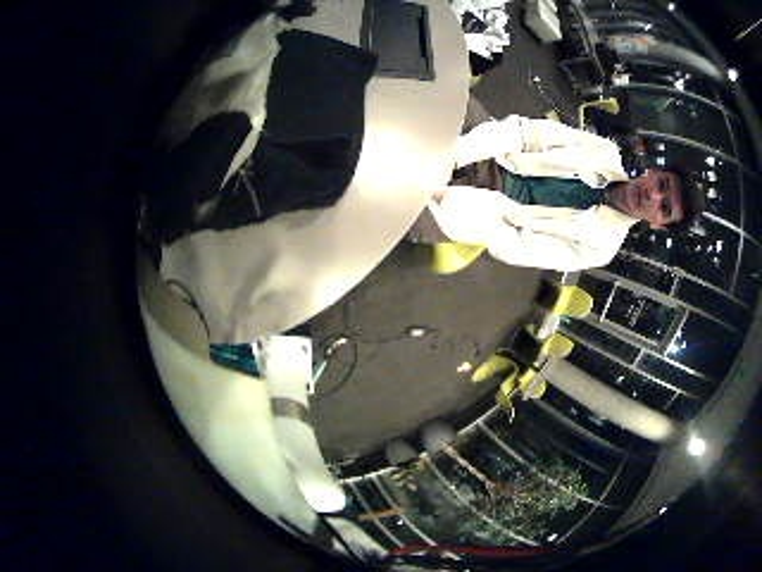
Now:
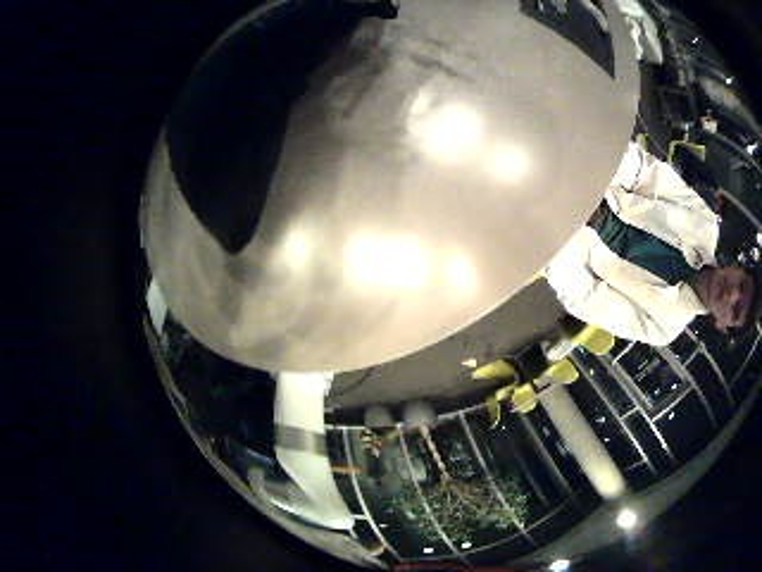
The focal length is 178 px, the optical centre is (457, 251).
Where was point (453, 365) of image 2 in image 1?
[451, 376]
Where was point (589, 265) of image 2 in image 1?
[507, 220]
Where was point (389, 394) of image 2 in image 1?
[399, 425]
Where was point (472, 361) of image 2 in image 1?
[466, 364]
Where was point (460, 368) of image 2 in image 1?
[458, 375]
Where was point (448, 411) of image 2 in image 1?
[467, 424]
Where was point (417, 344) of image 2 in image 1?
[353, 279]
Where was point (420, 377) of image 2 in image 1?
[422, 398]
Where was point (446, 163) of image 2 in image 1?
hidden
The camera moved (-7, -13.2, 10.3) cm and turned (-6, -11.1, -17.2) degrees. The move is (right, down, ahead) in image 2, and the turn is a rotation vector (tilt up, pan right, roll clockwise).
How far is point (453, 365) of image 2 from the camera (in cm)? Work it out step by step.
Same point in image 1: (451, 376)
Lens distortion: too large to triangulate
Depth by eye ≈ 187.1 cm
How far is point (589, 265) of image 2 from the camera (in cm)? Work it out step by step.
Same point in image 1: (507, 220)
Lens distortion: too large to triangulate
Depth by eye ≈ 42.1 cm
